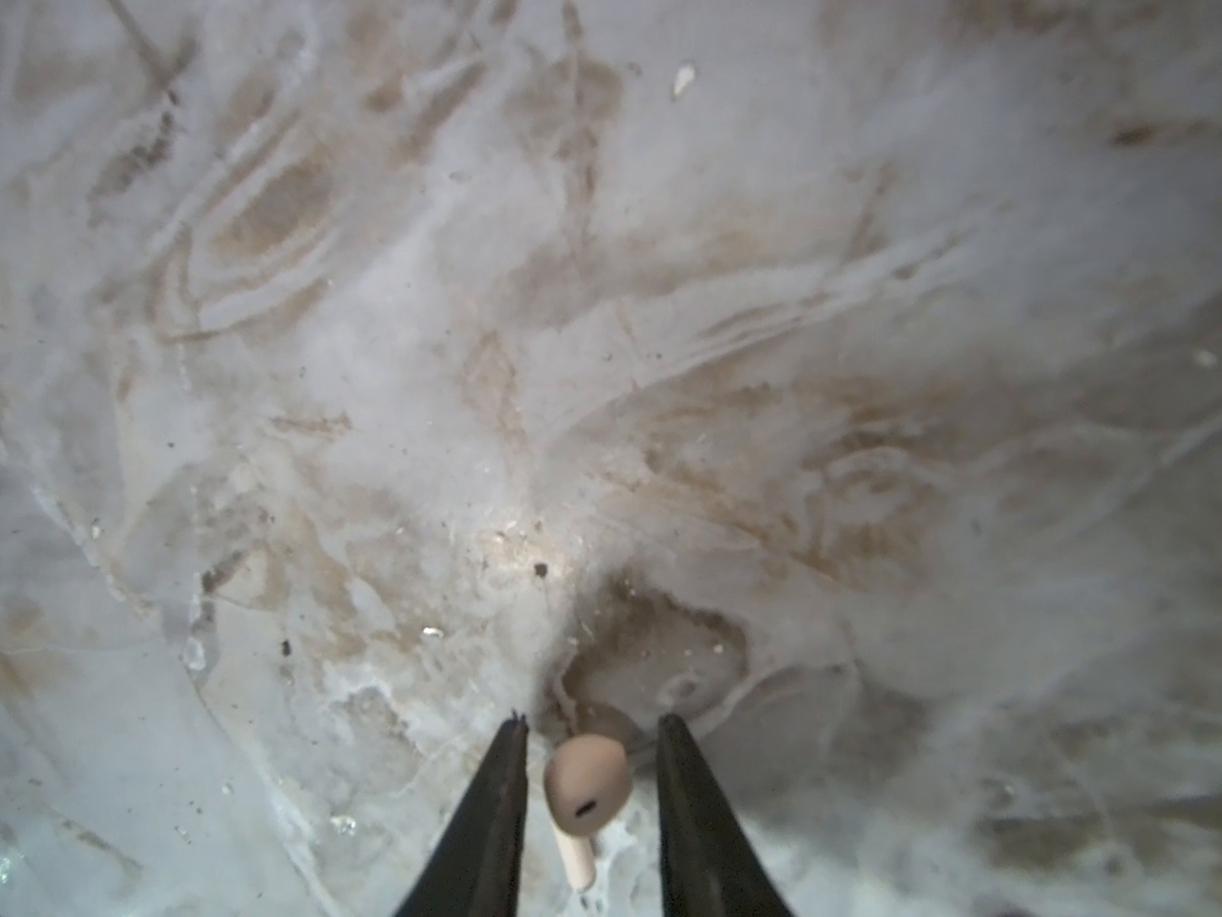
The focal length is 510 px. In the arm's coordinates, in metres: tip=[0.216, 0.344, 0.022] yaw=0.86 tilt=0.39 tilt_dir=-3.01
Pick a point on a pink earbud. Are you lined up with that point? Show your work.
Pink earbud: pixel (589, 782)
Going straight down, the gripper lands at: (587, 746)
Offset right in the image ≈ 0.001 m
Offset up in the image ≈ -0.004 m
Image right, in the arm's axes = (cos(yaw), sin(yaw)) = (cos(0.86), sin(0.86)) = (0.652, 0.758)
Image up, in the arm's axes = (-sin(yaw), cos(yaw)) = (-0.758, 0.652)
Move = offset right * image right + offset up * image up = 0.001 * (0.652, 0.758) + (-0.004) * (-0.758, 0.652) = (0.004, -0.002) m
New position = tip + move = (0.216, 0.344) + (0.004, -0.002) = (0.220, 0.342) m
Length of the move = sqrt(0.004^2 + (-0.002)^2) = 0.004 m
Lined up (within 0.02 m)? 0.004 < 0.02, so yes
